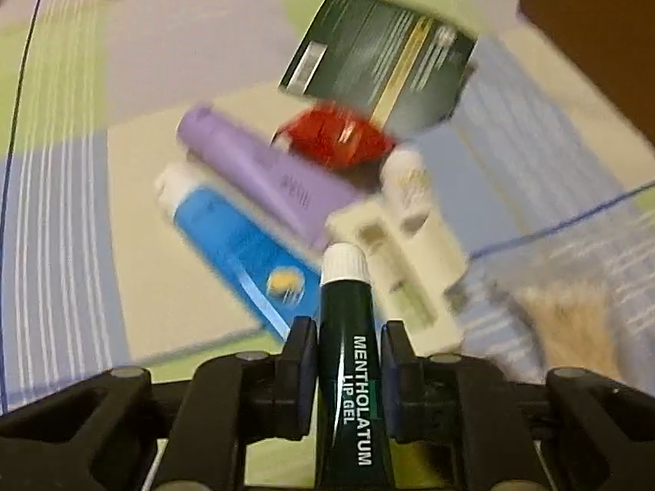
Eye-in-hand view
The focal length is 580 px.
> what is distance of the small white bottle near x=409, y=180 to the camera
30.0 centimeters.
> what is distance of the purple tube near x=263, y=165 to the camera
31.3 centimeters.
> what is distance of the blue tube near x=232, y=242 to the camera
28.0 centimeters.
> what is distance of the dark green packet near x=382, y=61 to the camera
37.3 centimeters.
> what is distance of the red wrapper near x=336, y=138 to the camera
31.6 centimeters.
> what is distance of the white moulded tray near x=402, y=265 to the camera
26.6 centimeters.
